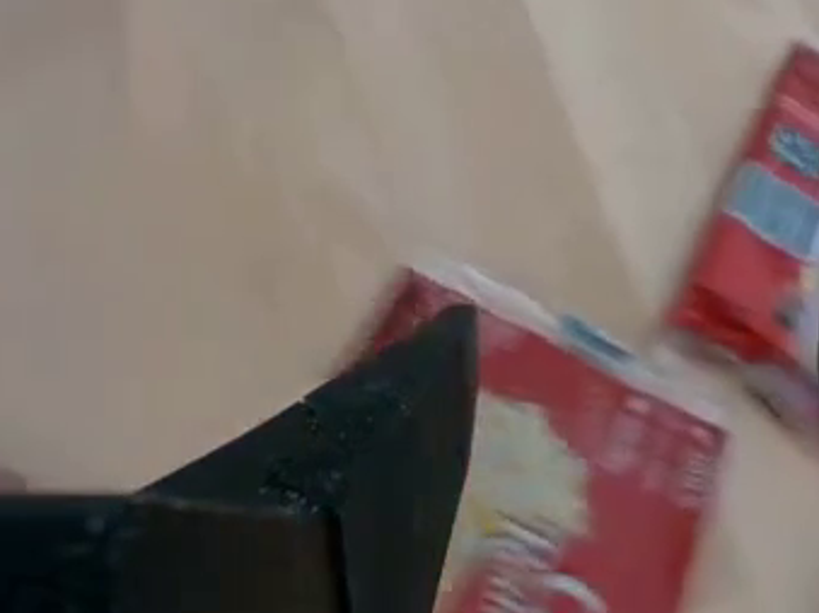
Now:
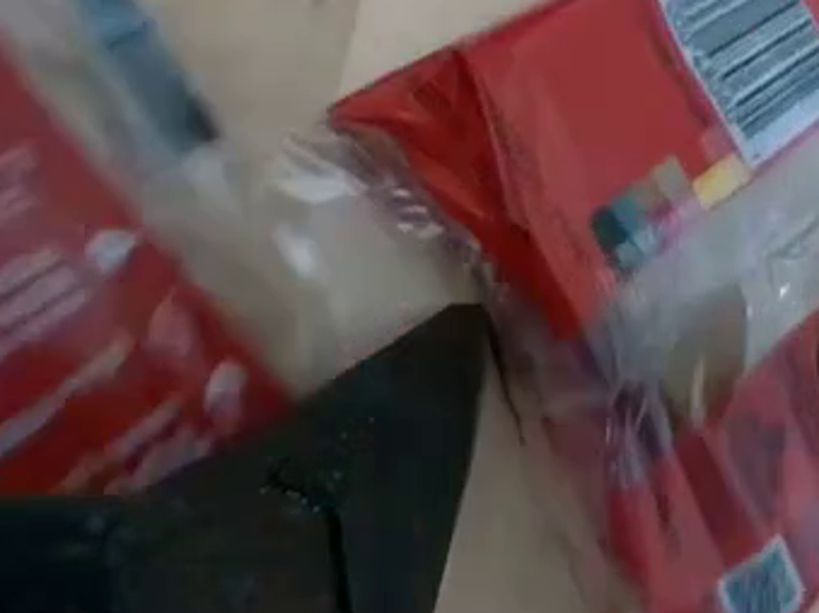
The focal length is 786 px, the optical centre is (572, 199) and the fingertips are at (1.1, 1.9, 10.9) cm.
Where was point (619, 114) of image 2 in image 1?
[761, 273]
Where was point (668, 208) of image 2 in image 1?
[796, 298]
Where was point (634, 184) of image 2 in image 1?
[779, 296]
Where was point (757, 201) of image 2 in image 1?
out of view
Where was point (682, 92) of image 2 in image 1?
[773, 252]
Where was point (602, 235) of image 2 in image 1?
[779, 320]
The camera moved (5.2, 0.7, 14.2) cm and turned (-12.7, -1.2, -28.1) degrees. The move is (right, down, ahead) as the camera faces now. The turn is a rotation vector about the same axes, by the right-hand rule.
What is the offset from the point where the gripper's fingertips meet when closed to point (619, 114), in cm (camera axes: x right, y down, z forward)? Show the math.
Match in image 1: (761, 273)
Lens distortion: small
Without the rotation = (761, 273) rotated by (12.7, 1.2, 28.1) degrees = (761, 189)
Disparity in x = 761 - 619 = 142 px
Pixels from centre = 761 - 572 = 189 px
Depth = (focal length × move right - pixels from centre × move ahead) / disparity = (786 × 5.2 - 189 × 14.2) / 142 = (4087.2 - 2683.8) / 142 = 1403.4 / 142 = 9.9 cm
Right of the camera = (x - centre x) × depth / focal length = (619 - 572) × 9.9 / 786 = 0.6 cm
Down from the camera = (y - centre y) × depth / focal length = (114 - 199) × 9.9 / 786 = -1.1 cm
From the fingertips = (right, down, depth) - fingertips = (0.6, -1.1, 9.9) - (1.1, 1.9, 10.9) = (-0.5, -3.0, -1.0) cm
Between the fingers? no
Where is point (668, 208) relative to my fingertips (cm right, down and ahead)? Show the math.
Match in image 1: (796, 298)
Lens distortion: small
Without the rotation = (796, 298) rotated by (12.7, 1.2, 28.1) degrees = (778, 227)
Disparity in x = 778 - 668 = 110 px
Pixels from centre = 778 - 572 = 206 px
Depth = (focal length × move right - pixels from centre × move ahead) / disparity = (786 × 5.2 - 206 × 14.2) / 110 = (4087.2 - 2925.2) / 110 = 1162 / 110 = 10.6 cm
Right of the camera = (x - centre x) × depth / focal length = (668 - 572) × 10.6 / 786 = 1.3 cm
Down from the camera = (y - centre y) × depth / focal length = (208 - 199) × 10.6 / 786 = 0.1 cm
From the fingertips = (right, down, depth) - fingertips = (1.3, 0.1, 10.6) - (1.1, 1.9, 10.9) = (0.2, -1.8, -0.3) cm
Between the fingers? maybe
